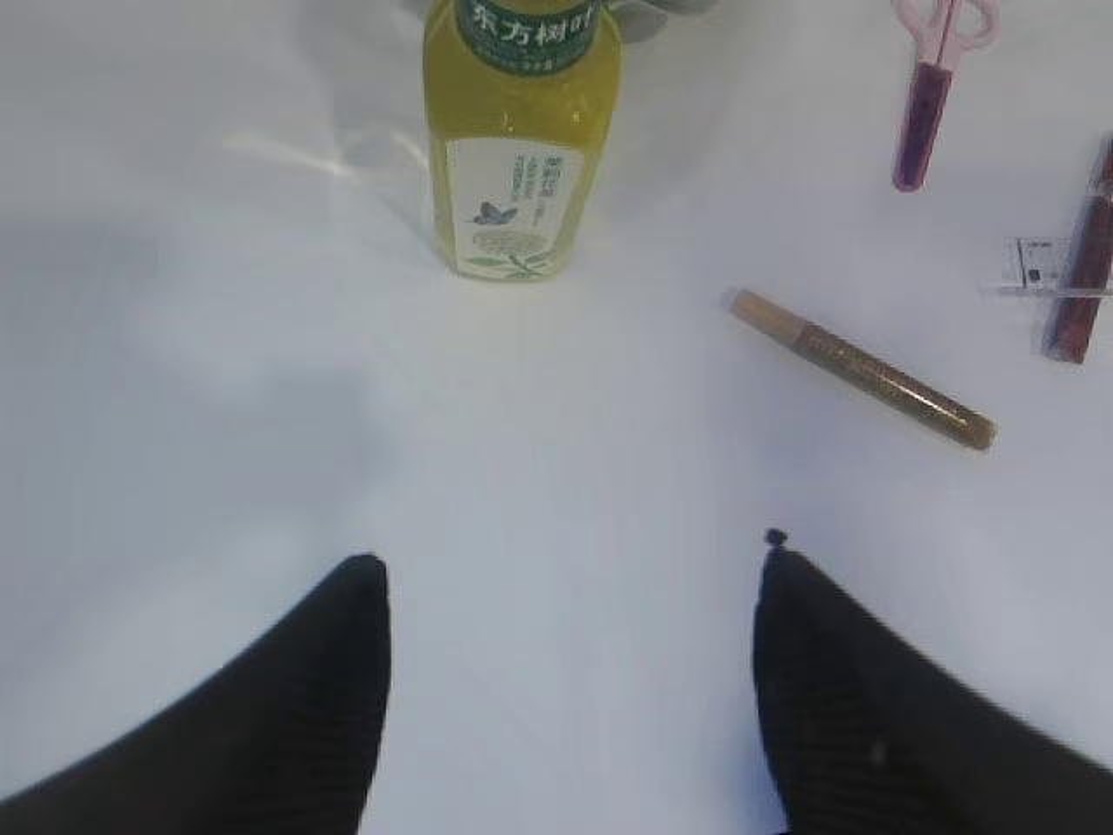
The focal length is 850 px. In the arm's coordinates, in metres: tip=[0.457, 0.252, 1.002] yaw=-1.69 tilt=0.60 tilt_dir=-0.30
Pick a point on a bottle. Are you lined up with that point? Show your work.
Bottle: pixel (524, 73)
Where the gripper would land, going straight down: (494, 590)
Offset right in the image: about -0.002 m
Offset up in the image: about 0.144 m
Image right, in the arm's axes = (cos(yaw), sin(yaw)) = (cos(-1.69), sin(-1.69)) = (-0.119, -0.993)
Image up, in the arm's axes = (-sin(yaw), cos(yaw)) = (0.993, -0.119)
Move = offset right * image right + offset up * image up = -0.002 * (-0.119, -0.993) + 0.144 * (0.993, -0.119) = (0.143, -0.015) m
Target = tip + move = (0.457, 0.252) + (0.143, -0.015) = (0.600, 0.237) m
Distance to move = sqrt(0.143^2 + (-0.015)^2) = 0.144 m
Lined up (within 0.02 m)? 0.144 >= 0.02, so no
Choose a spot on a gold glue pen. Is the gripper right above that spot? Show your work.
Gold glue pen: pixel (859, 369)
Where the gripper would land, going straight down: (494, 590)
Offset right in the image: about 0.160 m
Offset up in the image: about 0.098 m
Image right, in the arm's axes = (cos(yaw), sin(yaw)) = (cos(-1.69), sin(-1.69)) = (-0.119, -0.993)
Image up, in the arm's axes = (-sin(yaw), cos(yaw)) = (0.993, -0.119)
Move = offset right * image right + offset up * image up = 0.160 * (-0.119, -0.993) + 0.098 * (0.993, -0.119) = (0.078, -0.171) m
Target = tip + move = (0.457, 0.252) + (0.078, -0.171) = (0.535, 0.081) m
Distance to move = sqrt(0.078^2 + (-0.171)^2) = 0.188 m
Lined up (within 0.02 m)? 0.188 >= 0.02, so no
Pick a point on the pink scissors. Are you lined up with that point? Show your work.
Pink scissors: pixel (941, 42)
Where the gripper would land, going straight down: (494, 590)
Offset right in the image: about 0.221 m
Offset up in the image: about 0.274 m
Image right, in the arm's axes = (cos(yaw), sin(yaw)) = (cos(-1.69), sin(-1.69)) = (-0.119, -0.993)
Image up, in the arm's axes = (-sin(yaw), cos(yaw)) = (0.993, -0.119)
Move = offset right * image right + offset up * image up = 0.221 * (-0.119, -0.993) + 0.274 * (0.993, -0.119) = (0.246, -0.252) m
Target = tip + move = (0.457, 0.252) + (0.246, -0.252) = (0.703, 0.000) m
Distance to move = sqrt(0.246^2 + (-0.252)^2) = 0.352 m
Lined up (within 0.02 m)? 0.352 >= 0.02, so no
